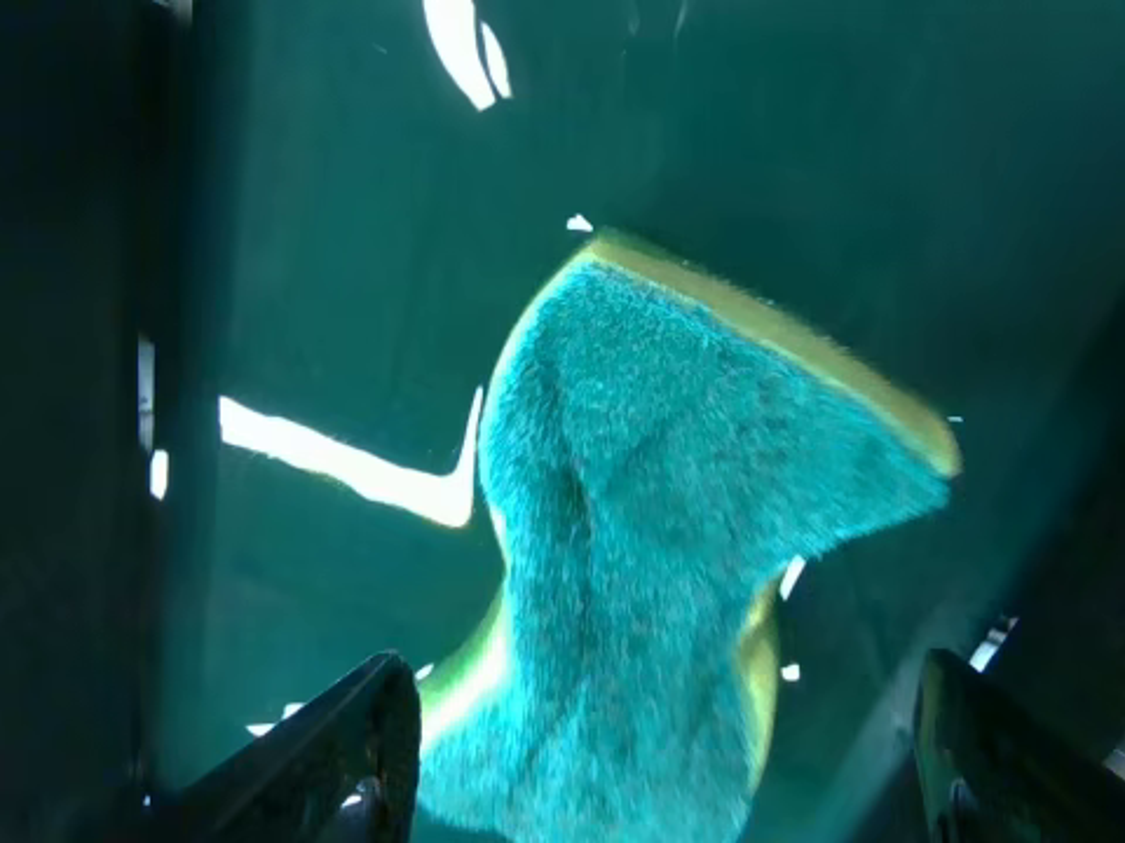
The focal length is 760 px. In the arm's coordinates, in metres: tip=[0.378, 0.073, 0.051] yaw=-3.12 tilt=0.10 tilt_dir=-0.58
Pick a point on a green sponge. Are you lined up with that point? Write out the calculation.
Green sponge: at (666, 516)
Spot straight below the gripper: (676, 560)
Error right in the picture ≈ -0.002 m
Error up in the picture ≈ 0.009 m
Picture right, in the arm's axes = (cos(yaw), sin(yaw)) = (cos(-3.12), sin(-3.12)) = (-1.000, -0.022)
Picture up, in the arm's axes = (-sin(yaw), cos(yaw)) = (0.022, -1.000)
Move = error right · picture right + error up · picture up = -0.002 · (-1.000, -0.022) + 0.009 · (0.022, -1.000) = (0.002, -0.009) m
Target = tip + move = (0.378, 0.073) + (0.002, -0.009) = (0.380, 0.064) m
Length of the move = √(0.002² + (-0.009)²) = 0.009 m
Lined up (within 0.02 m)? 0.009 < 0.02, so yes
